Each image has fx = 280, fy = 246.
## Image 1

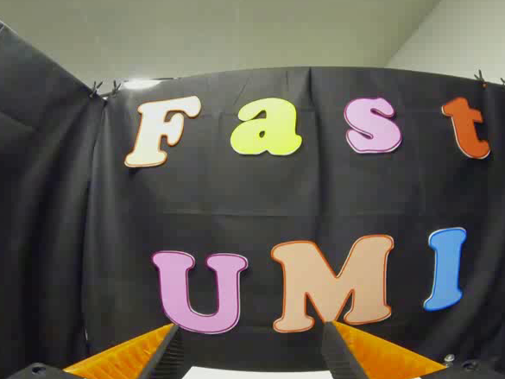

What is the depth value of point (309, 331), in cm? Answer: 63.5 cm.
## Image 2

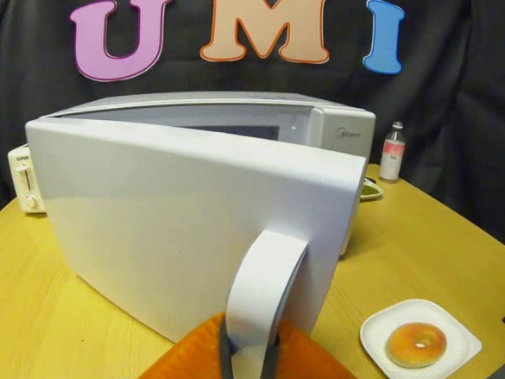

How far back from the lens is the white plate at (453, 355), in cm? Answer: 19.3 cm.
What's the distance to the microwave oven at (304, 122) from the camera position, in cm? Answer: 31.0 cm.
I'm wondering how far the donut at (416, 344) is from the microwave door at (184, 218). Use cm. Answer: 27.7 cm.
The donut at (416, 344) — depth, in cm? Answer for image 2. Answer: 20.9 cm.
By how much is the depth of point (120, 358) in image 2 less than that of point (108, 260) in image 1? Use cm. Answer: 58.1 cm.
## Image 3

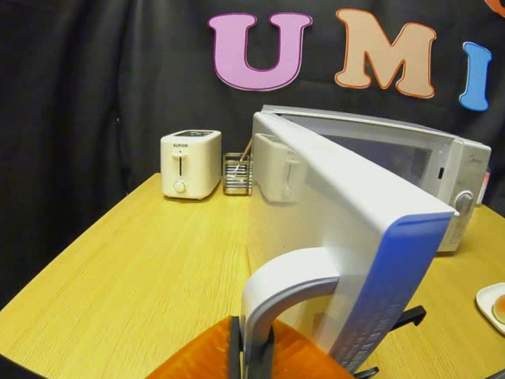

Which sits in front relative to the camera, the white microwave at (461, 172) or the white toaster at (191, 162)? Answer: The white microwave.
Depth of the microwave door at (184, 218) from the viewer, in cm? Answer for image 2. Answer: 14.0 cm.
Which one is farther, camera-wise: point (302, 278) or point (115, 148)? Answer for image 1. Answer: Point (115, 148).
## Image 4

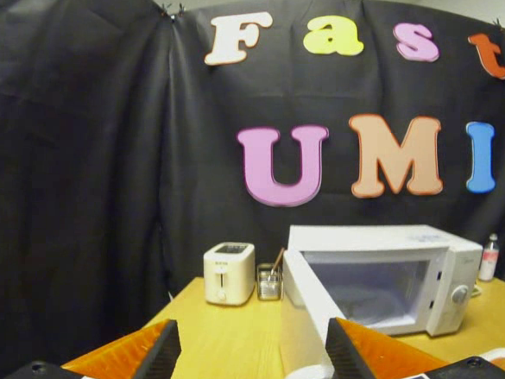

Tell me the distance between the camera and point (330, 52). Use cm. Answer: 86.1 cm.
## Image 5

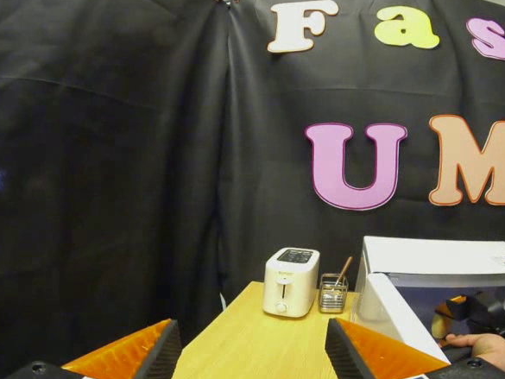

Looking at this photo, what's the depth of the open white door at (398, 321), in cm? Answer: 22.9 cm.
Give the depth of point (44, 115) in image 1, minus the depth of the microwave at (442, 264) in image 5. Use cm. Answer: 30.7 cm.
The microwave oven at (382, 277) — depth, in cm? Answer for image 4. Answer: 57.9 cm.
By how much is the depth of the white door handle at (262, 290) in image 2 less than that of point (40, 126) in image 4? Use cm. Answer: 36.4 cm.
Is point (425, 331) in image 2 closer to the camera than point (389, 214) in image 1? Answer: Yep.
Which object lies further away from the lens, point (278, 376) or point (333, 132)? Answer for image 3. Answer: Point (333, 132).
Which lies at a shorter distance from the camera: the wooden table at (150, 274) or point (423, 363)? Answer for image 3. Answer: Point (423, 363).
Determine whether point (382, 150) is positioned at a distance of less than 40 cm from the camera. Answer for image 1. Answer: Nope.
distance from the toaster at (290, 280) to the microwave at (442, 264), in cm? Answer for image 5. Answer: 34.1 cm.
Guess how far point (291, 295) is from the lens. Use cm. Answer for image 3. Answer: 10.0 cm.
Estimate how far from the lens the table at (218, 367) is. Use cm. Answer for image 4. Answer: 39.9 cm.
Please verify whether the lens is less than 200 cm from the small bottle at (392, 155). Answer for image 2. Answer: Yep.
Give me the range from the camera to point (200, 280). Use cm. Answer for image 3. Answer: 36.1 cm.
